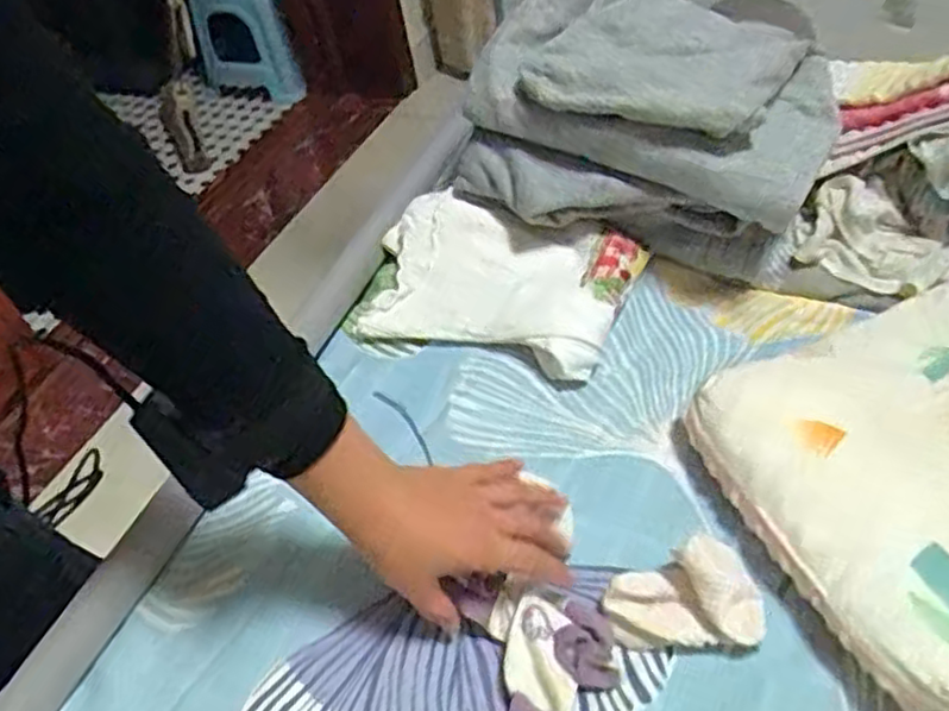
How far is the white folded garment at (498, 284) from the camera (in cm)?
67.7
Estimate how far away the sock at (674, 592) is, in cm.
50.0
